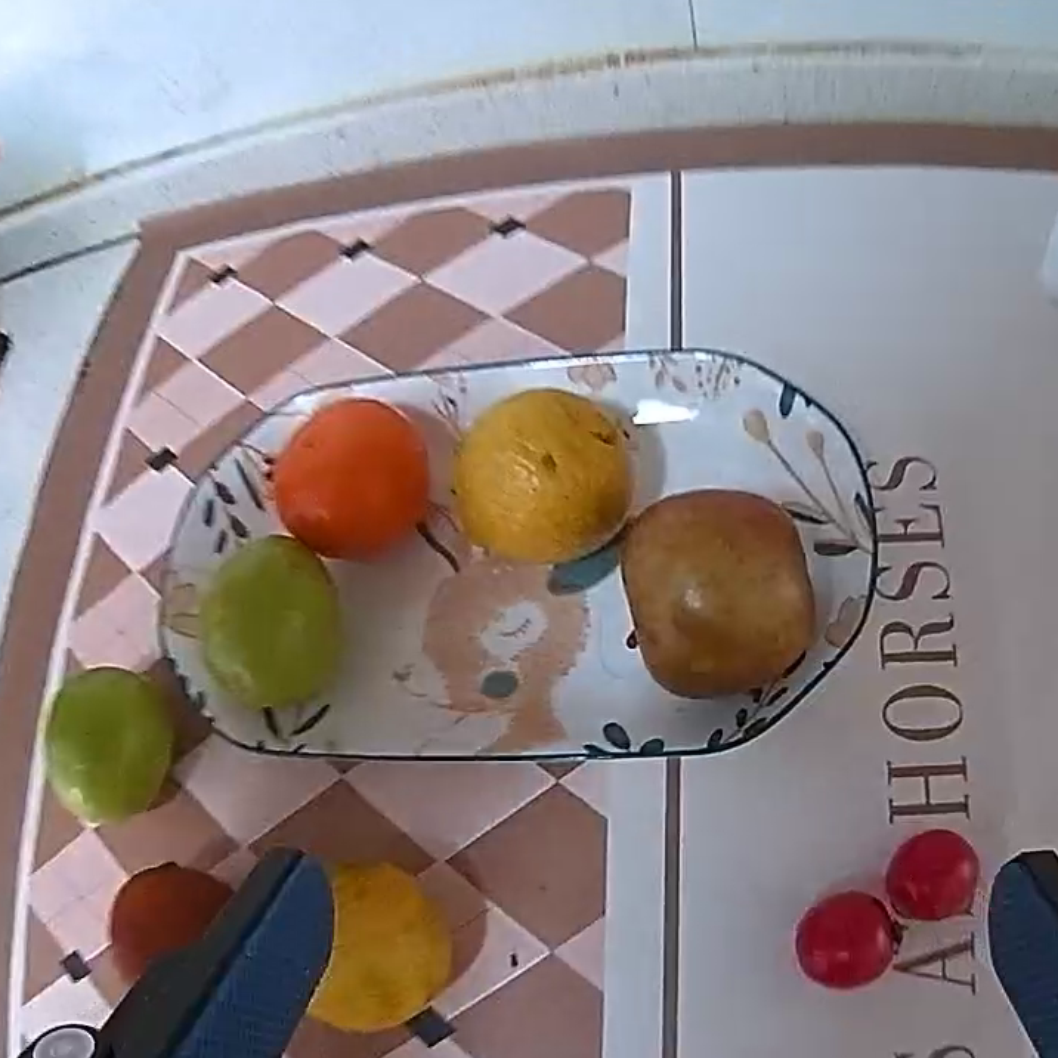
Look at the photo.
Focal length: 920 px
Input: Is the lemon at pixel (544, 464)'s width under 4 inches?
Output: yep
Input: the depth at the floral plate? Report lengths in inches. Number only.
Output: 12.9
